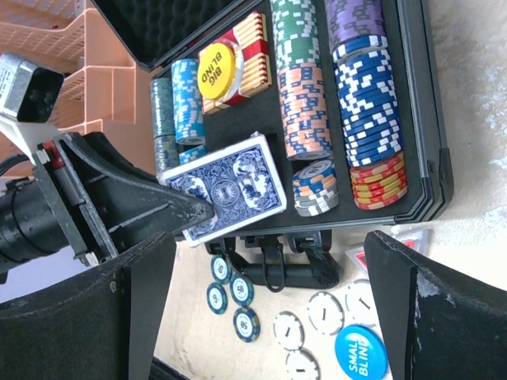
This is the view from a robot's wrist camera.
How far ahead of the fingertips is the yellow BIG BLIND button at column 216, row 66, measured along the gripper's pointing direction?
21.2 centimetres.
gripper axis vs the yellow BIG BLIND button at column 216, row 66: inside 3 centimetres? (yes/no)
No.
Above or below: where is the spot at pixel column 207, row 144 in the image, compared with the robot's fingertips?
Above.
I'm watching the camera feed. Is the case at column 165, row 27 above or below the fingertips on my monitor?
Above.
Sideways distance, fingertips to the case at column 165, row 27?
Left 12.2 centimetres.
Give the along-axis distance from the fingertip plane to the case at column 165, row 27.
33.0 centimetres.
